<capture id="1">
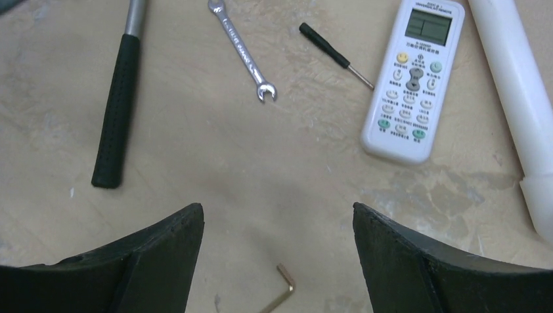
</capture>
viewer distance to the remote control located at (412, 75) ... 0.205 meters
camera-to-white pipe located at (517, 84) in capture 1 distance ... 0.198 meters
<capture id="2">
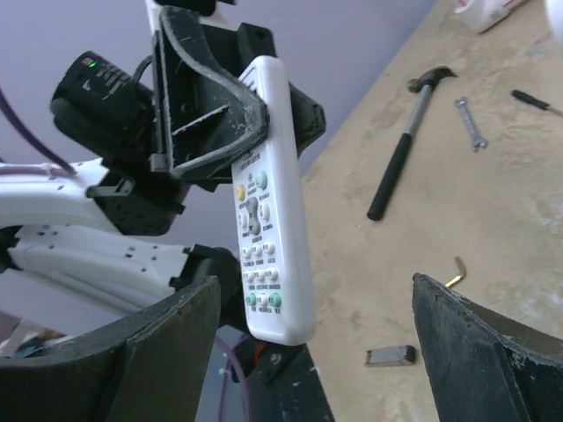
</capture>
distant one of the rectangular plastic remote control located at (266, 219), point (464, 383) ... The rectangular plastic remote control located at (266, 219)
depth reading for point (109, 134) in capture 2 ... 0.292 meters
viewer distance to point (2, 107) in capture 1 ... 0.248 meters
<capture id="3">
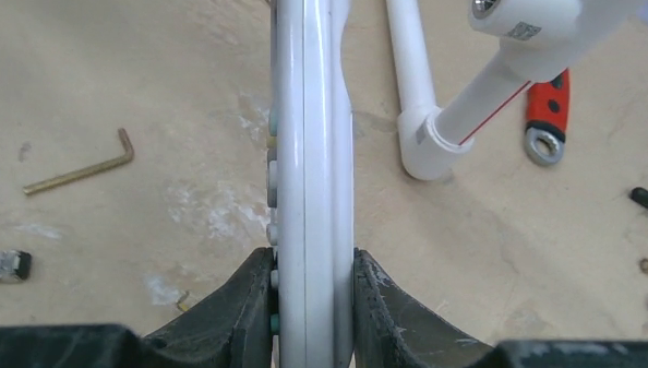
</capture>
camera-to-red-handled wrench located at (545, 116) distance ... 0.381 meters
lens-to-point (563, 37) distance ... 0.195 meters
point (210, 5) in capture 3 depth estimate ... 0.352 meters
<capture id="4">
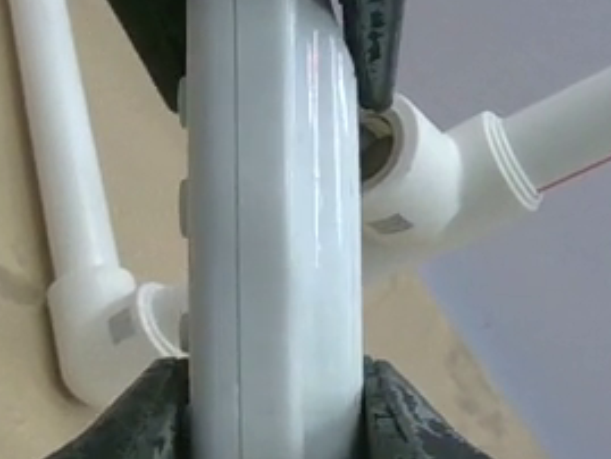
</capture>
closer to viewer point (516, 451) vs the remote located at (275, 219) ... The remote located at (275, 219)
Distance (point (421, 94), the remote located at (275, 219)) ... 0.638 meters
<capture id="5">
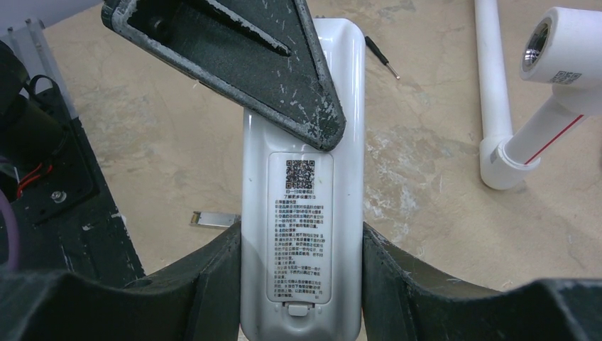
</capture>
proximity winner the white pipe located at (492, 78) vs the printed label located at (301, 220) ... The printed label
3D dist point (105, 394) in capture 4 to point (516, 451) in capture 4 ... 0.486 meters
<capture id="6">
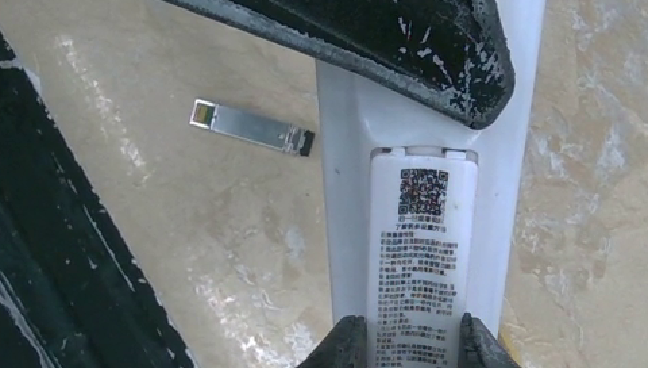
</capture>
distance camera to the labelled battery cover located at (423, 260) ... 0.131 meters
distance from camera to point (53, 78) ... 0.305 meters
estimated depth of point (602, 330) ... 0.290 meters
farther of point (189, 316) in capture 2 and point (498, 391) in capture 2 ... Point (189, 316) in capture 2
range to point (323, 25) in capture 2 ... 0.691 meters
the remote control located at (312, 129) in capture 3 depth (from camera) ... 0.117 meters
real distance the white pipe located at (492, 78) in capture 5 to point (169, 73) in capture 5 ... 0.394 meters
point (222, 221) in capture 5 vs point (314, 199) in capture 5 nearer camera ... Point (314, 199) in capture 5
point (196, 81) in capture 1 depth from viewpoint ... 0.240 meters
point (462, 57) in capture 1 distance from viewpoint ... 0.228 meters
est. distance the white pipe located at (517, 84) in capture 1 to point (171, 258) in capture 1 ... 0.246 meters
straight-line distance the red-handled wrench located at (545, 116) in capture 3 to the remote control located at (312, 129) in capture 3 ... 0.323 meters
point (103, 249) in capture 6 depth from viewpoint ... 0.307 meters
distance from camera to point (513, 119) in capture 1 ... 0.200 meters
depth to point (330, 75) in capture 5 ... 0.106 meters
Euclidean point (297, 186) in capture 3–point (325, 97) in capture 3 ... 0.023 meters
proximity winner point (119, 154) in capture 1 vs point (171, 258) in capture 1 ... Point (171, 258) in capture 1
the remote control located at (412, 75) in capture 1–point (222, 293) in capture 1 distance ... 0.211 meters
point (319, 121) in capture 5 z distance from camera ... 0.105 meters
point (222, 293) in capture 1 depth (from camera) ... 0.208 meters
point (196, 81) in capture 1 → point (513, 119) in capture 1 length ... 0.244 meters
